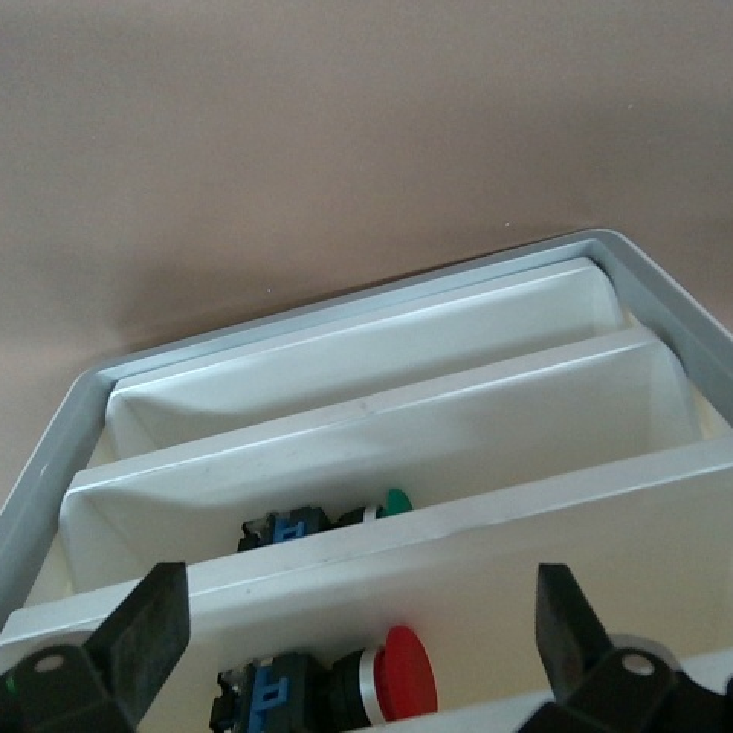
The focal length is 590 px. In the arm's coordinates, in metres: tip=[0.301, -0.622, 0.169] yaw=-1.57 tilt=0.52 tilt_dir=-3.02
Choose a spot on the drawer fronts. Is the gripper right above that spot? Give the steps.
Drawer fronts: pixel (411, 552)
Going straight down, the gripper lands at: (357, 409)
Error right in the picture ≈ 0.015 m
Error up in the picture ≈ -0.008 m
Picture right, in the arm's axes = (cos(yaw), sin(yaw)) = (cos(-1.57), sin(-1.57)) = (0.001, -1.000)
Picture up, in the arm's axes = (-sin(yaw), cos(yaw)) = (1.000, 0.001)
Move = error right × picture right + error up × picture up = 0.015 × (0.001, -1.000) + (-0.008) × (1.000, 0.001) = (-0.008, -0.015) m
New position = tip + move = (0.301, -0.622) + (-0.008, -0.015) = (0.293, -0.637) m
Length of the move = √((-0.008)² + (-0.015)²) = 0.017 m
Lined up (within 0.02 m)? 0.017 < 0.02, so yes
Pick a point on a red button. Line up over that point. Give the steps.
Red button: pixel (396, 695)
Going straight down, the gripper lands at: (357, 409)
Error right in the picture ≈ 0.008 m
Error up in the picture ≈ -0.057 m
Picture right, in the arm's axes = (cos(yaw), sin(yaw)) = (cos(-1.57), sin(-1.57)) = (0.001, -1.000)
Picture up, in the arm's axes = (-sin(yaw), cos(yaw)) = (1.000, 0.001)
Move = error right × picture right + error up × picture up = 0.008 × (0.001, -1.000) + (-0.057) × (1.000, 0.001) = (-0.057, -0.008) m
New position = tip + move = (0.301, -0.622) + (-0.057, -0.008) = (0.244, -0.630) m
Length of the move = √((-0.057)² + (-0.008)²) = 0.058 m
Already lined up (within 0.02 m)? 0.058 ≥ 0.02, so no
